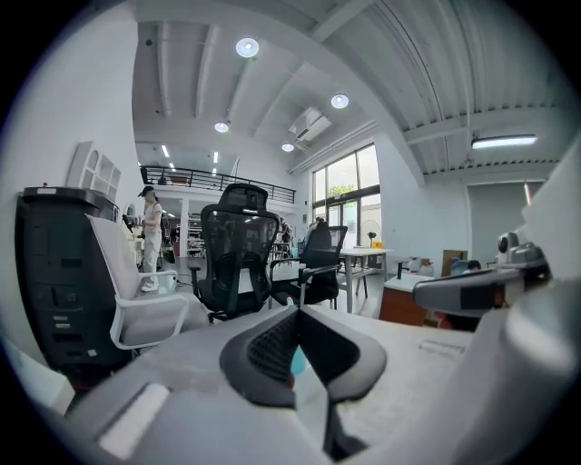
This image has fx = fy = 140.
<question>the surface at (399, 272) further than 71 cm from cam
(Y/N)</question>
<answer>Y.</answer>
